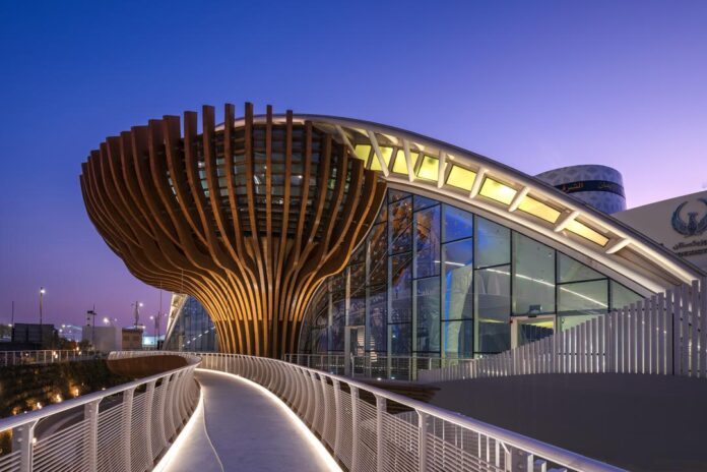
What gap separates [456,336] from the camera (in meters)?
26.4

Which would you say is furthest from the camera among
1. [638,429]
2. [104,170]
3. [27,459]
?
[104,170]

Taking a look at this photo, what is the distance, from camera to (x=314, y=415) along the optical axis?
38.0 feet

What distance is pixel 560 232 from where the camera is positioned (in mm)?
23922

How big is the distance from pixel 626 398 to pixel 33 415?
13.0m

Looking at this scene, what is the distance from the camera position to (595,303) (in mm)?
22375

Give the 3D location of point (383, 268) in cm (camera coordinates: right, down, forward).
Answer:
(142, 152, 3123)

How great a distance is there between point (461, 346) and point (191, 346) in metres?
42.5

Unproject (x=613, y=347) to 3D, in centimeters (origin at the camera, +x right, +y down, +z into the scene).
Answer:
(590, 253, 1499)

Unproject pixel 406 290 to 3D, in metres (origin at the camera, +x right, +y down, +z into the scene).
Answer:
(2.37, 2.41, 29.30)

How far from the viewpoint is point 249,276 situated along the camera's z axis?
3325cm

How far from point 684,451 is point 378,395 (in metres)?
8.75

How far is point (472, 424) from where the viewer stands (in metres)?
3.57

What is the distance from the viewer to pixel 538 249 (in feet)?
80.3

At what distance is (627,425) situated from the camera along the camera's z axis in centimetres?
1390

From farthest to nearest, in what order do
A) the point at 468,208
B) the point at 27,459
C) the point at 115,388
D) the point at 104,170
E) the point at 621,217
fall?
1. the point at 621,217
2. the point at 104,170
3. the point at 468,208
4. the point at 115,388
5. the point at 27,459

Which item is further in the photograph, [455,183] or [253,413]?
[455,183]

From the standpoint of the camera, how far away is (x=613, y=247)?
22.3 metres

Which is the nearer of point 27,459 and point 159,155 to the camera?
point 27,459

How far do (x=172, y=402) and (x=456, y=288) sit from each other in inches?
693

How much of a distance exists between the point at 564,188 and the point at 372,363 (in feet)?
186

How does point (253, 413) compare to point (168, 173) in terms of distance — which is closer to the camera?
point (253, 413)

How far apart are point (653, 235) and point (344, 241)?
20002 mm
